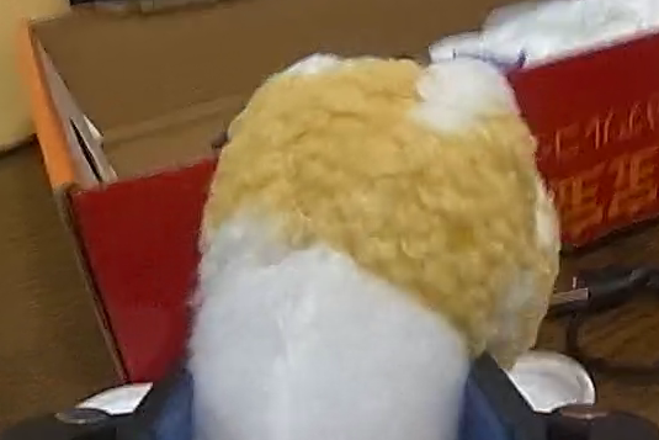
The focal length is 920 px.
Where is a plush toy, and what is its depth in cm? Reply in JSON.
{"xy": [377, 227], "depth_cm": 13.0}
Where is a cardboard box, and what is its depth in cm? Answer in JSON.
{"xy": [650, 127], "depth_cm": 27.1}
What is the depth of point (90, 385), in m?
0.264
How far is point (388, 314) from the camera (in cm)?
12.7
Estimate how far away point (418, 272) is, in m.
0.129
